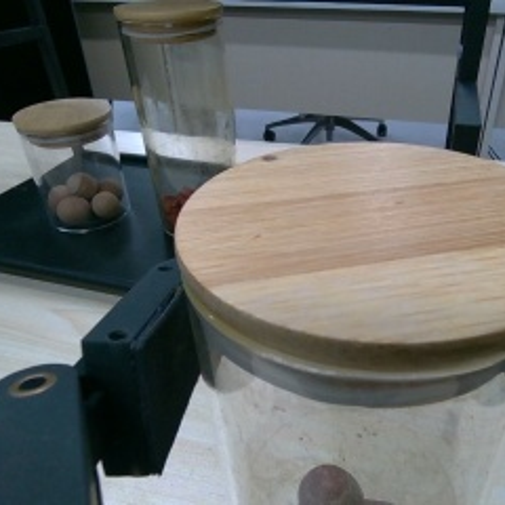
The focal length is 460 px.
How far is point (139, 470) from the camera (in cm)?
7.2
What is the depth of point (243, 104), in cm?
181.2
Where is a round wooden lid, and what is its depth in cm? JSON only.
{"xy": [381, 257], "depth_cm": 6.3}
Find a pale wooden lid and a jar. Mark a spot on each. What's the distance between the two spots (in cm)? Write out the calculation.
Pale wooden lid: pixel (68, 116), depth ≈ 33.0 cm
Jar: pixel (171, 41), depth ≈ 27.4 cm
Difference across the image ≈ 9.7 cm
Depth difference = 33.0 - 27.4 = 5.6 cm
Total distance = √(difference across the image² + depth difference²) = √(9.7² + 5.6²) = 11.2 cm
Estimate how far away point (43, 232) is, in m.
0.361
